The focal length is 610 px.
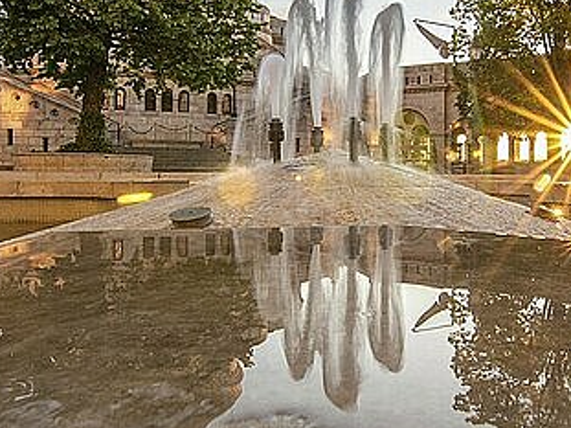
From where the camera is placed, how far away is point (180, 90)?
38269mm

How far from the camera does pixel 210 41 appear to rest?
670 inches

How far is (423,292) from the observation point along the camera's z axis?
3.26m

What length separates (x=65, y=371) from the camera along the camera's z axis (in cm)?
219

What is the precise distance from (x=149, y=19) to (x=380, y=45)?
715 centimetres

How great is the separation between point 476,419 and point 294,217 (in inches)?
202

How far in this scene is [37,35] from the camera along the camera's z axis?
15.8 m

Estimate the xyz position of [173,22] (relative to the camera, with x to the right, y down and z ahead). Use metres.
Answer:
(-2.84, -4.94, 16.13)

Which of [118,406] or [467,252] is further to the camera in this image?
[467,252]

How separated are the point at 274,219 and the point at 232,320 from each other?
12.8 ft

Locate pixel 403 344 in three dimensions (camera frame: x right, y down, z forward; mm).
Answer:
(459, 504, 2380)

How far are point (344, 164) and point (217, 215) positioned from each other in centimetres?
349

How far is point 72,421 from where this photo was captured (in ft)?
5.87

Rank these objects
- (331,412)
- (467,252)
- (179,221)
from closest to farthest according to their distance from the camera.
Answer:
(331,412), (467,252), (179,221)

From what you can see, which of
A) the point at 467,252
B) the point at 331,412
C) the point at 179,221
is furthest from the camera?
the point at 179,221

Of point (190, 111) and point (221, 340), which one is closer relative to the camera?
point (221, 340)

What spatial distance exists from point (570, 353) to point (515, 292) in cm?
102

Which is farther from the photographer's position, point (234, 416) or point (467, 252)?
point (467, 252)

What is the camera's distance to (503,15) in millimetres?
20051

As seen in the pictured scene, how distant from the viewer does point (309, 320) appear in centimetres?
275

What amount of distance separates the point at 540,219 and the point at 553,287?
13.2 feet

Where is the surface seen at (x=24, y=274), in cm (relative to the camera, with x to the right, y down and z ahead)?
(-148, 34, 388)

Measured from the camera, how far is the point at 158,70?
56.9 feet
